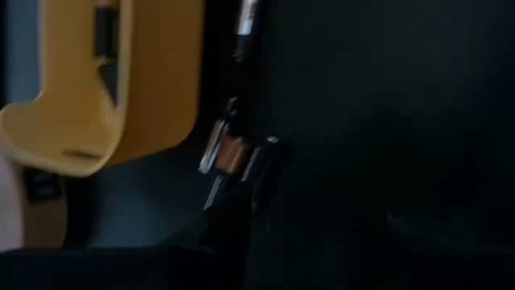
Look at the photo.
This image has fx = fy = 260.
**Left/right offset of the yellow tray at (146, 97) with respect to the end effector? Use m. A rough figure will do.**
Left by 0.06 meters

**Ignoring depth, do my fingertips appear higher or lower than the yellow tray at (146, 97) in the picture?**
Lower

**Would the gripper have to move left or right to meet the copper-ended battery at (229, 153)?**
Left

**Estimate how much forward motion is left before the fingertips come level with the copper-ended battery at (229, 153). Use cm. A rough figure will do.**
3 centimeters

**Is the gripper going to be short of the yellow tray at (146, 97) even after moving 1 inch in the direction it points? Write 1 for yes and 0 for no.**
0

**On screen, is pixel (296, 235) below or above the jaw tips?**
Below

